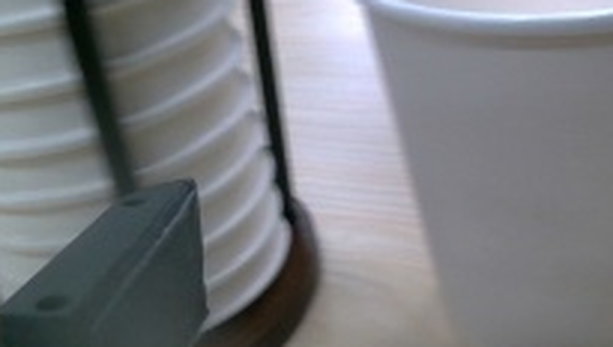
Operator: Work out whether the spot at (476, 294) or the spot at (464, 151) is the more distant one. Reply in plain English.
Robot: Depth comparison of the spot at (476, 294) and the spot at (464, 151): the farther is the spot at (476, 294).
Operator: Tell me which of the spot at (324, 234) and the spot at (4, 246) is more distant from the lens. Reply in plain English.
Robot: Checking the spot at (324, 234) against the spot at (4, 246), the farther from the camera turns out to be the spot at (324, 234).
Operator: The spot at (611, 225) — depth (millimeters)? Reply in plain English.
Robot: Measured from the camera, the spot at (611, 225) is 138 millimetres away.
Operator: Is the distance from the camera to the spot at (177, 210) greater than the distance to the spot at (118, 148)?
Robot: no
